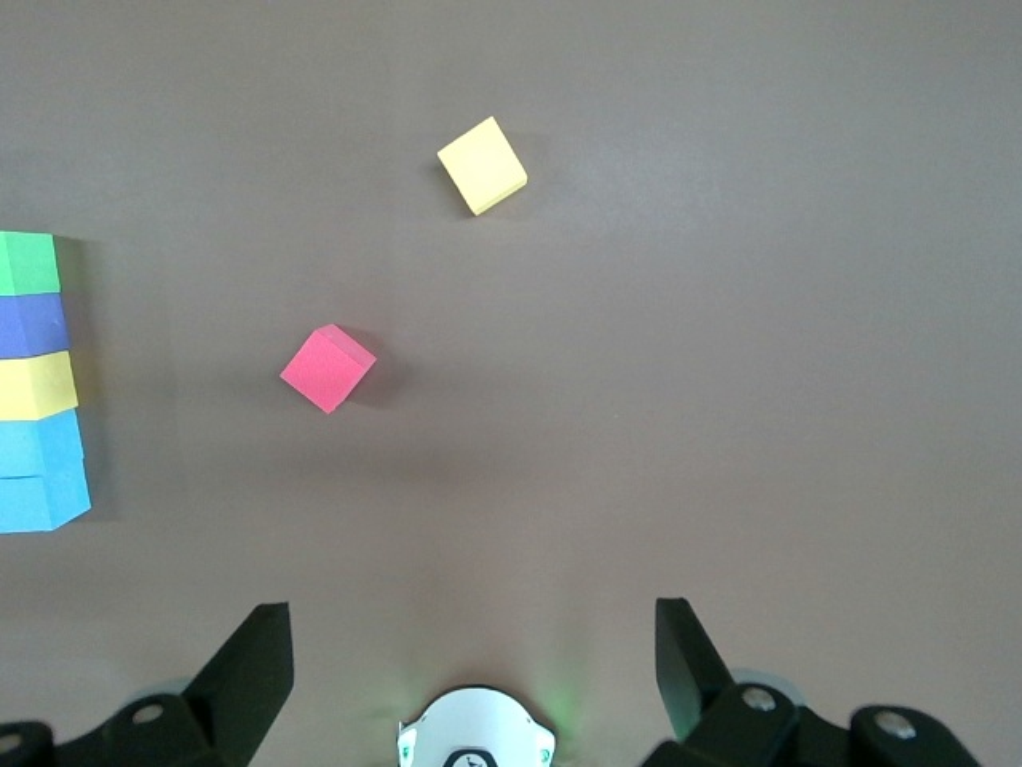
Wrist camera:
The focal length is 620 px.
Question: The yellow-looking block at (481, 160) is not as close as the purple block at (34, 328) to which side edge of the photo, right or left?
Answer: left

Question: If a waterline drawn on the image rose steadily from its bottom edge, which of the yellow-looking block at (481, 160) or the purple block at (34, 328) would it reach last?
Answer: the yellow-looking block

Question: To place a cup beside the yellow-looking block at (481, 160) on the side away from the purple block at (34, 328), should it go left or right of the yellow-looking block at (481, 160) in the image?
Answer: right

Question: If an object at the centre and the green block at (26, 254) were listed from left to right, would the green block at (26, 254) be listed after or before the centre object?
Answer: before

